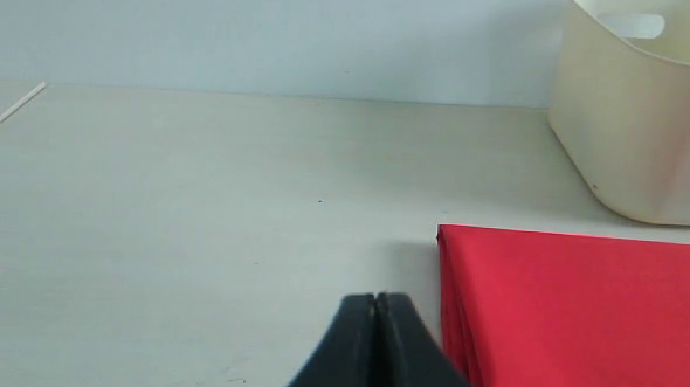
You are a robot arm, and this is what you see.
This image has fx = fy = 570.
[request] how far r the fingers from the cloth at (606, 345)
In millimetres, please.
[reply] 255 mm
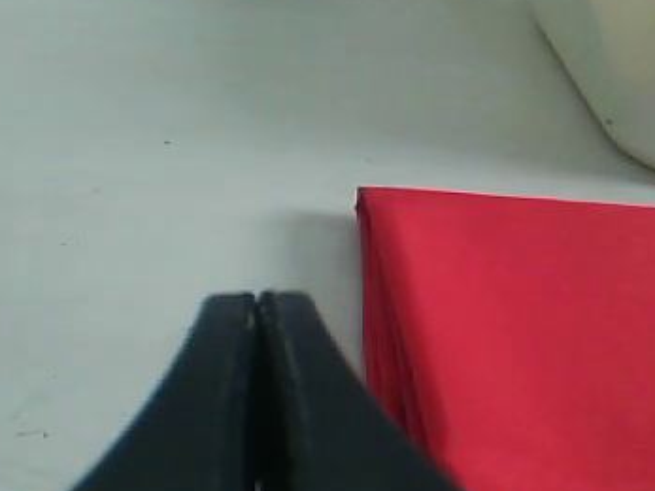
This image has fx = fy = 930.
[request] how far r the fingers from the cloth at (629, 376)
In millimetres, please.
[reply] 265 mm
